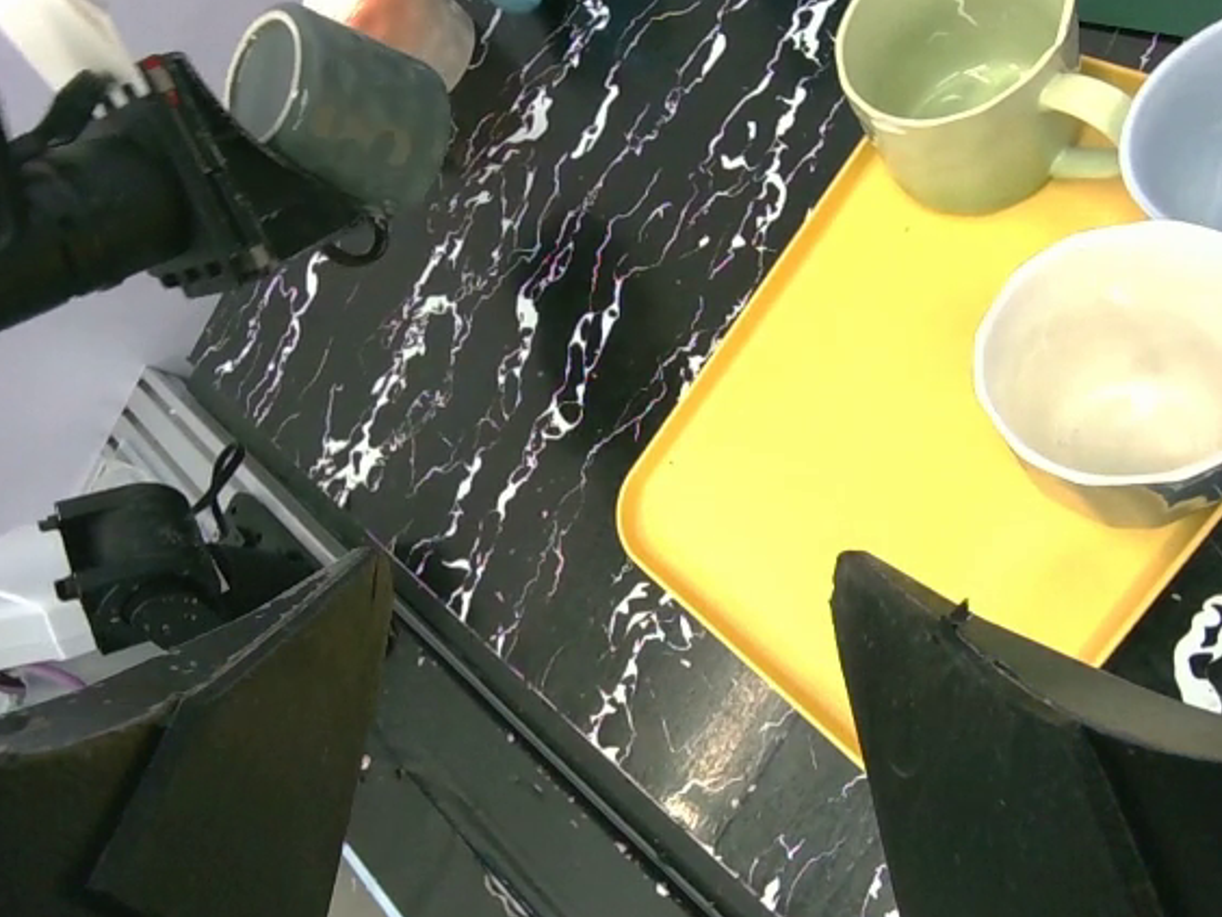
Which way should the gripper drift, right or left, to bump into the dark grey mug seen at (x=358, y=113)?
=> left
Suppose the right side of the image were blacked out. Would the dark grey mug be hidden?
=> no
